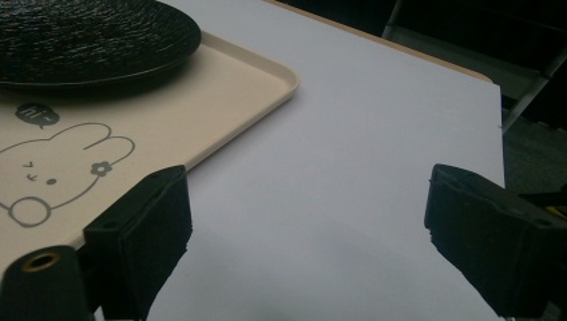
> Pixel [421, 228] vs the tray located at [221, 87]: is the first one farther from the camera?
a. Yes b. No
b.
